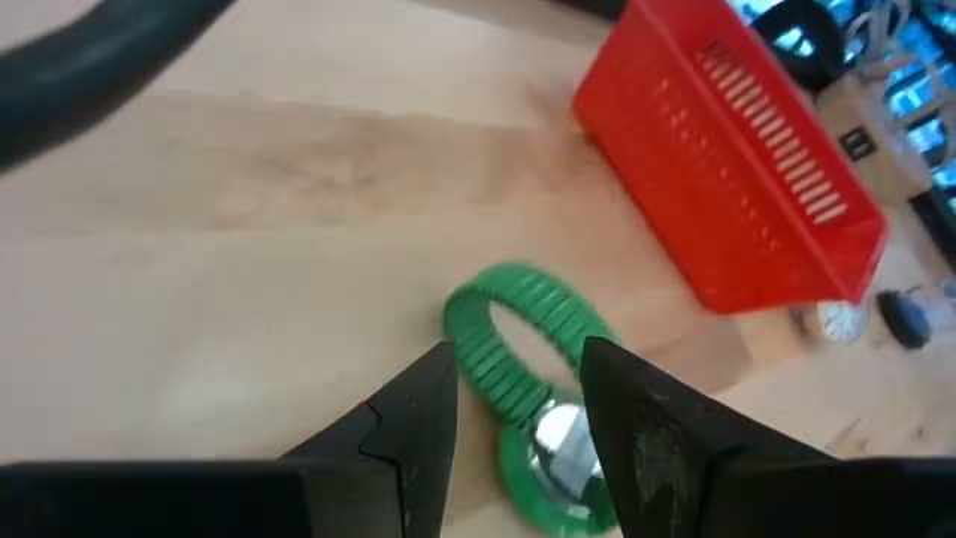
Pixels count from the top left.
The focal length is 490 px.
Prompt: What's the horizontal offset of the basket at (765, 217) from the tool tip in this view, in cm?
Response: 9.8 to the right

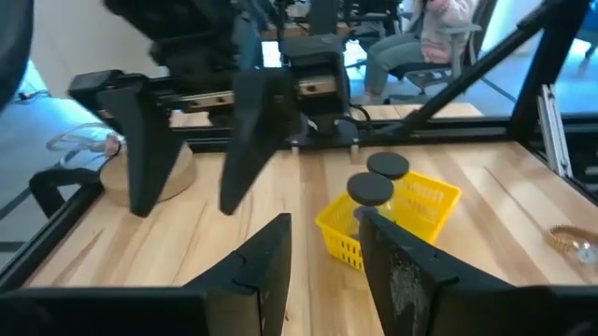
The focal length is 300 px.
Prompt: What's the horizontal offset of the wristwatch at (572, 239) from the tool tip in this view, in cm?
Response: 31.1 to the right

